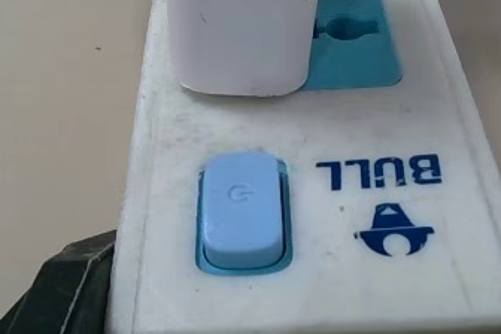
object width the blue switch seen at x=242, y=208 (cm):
1.1
